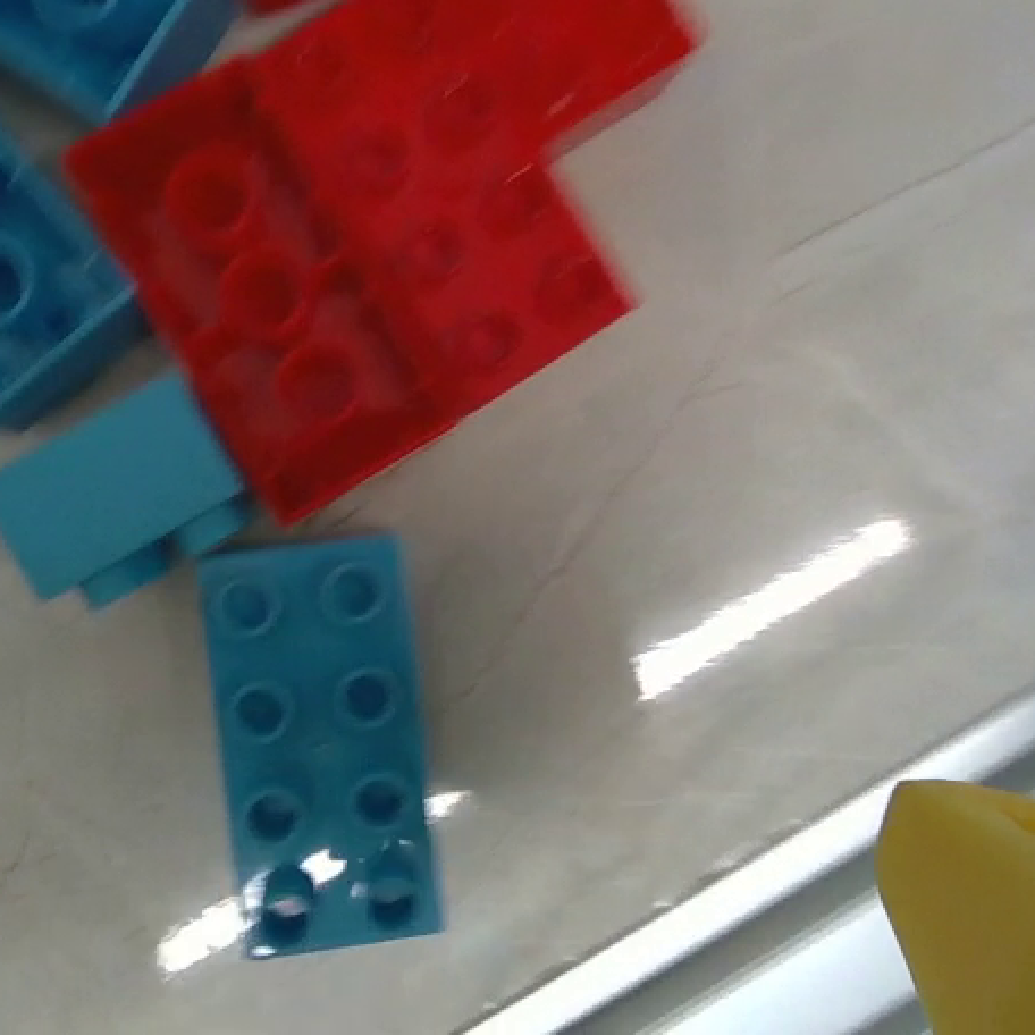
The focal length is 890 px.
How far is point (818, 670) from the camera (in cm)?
16.5
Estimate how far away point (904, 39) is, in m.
0.164
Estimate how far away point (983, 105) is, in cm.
16.6
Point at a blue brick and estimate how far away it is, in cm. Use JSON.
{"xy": [321, 736], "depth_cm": 13.9}
